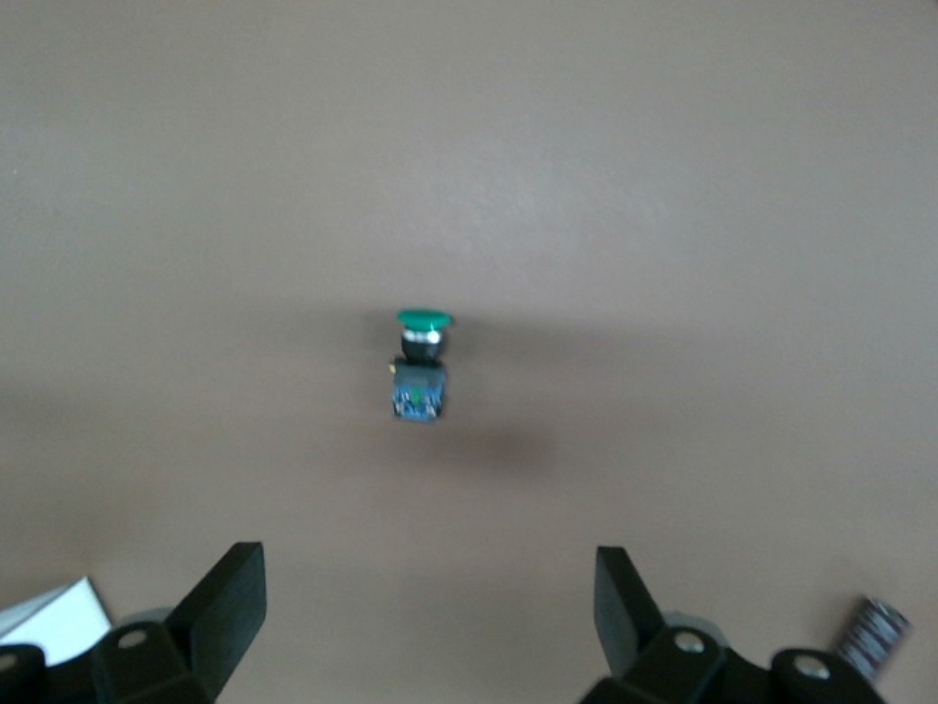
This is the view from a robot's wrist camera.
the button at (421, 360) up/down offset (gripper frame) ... Up by 2.7 cm.
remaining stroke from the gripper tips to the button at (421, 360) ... 24.8 cm.
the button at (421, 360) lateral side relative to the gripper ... Left.
